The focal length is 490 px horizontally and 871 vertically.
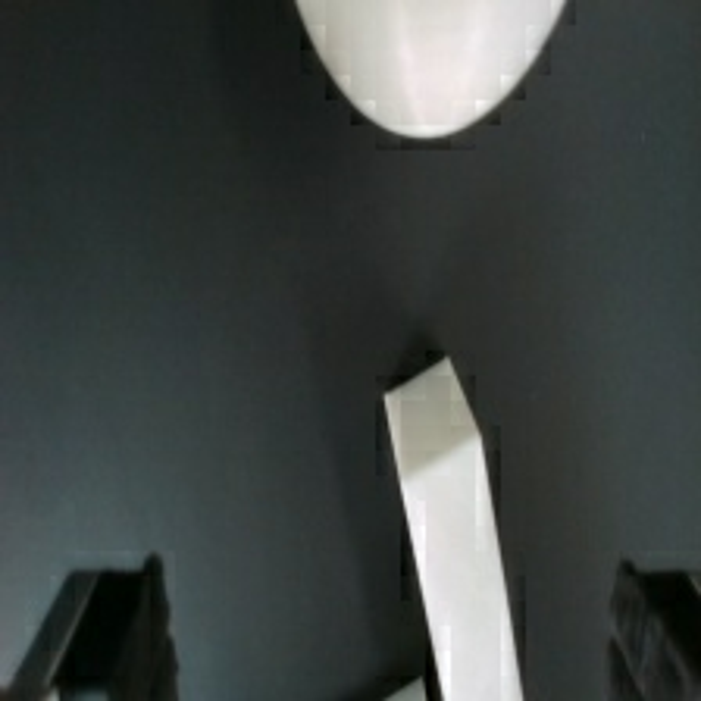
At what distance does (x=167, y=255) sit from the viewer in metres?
0.134

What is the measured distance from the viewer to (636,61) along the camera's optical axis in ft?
0.441

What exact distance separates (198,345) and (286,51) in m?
0.052

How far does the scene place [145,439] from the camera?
14.4 cm

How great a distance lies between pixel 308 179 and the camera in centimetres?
13.4

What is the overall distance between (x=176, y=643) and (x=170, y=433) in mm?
42

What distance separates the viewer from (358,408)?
148 millimetres

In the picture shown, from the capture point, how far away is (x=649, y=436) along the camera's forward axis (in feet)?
0.520

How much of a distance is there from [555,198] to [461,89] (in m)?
0.065

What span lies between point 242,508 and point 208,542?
0.041ft

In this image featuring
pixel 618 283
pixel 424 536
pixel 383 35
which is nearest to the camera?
pixel 383 35

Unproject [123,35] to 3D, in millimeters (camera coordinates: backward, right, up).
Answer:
(-123, -57, 43)

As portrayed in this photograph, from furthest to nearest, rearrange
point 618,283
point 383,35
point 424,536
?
1. point 618,283
2. point 424,536
3. point 383,35

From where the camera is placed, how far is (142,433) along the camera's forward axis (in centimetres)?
14.4

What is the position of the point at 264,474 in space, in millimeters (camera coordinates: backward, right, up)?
(-149, -28, -22)

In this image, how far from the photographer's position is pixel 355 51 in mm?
87

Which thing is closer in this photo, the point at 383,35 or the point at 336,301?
the point at 383,35

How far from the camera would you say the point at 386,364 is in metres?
0.146

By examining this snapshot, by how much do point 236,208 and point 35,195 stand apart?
5.1 centimetres

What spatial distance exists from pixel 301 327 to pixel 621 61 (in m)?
0.096

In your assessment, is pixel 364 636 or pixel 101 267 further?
pixel 364 636

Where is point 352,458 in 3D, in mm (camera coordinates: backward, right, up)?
(-151, -1, -20)
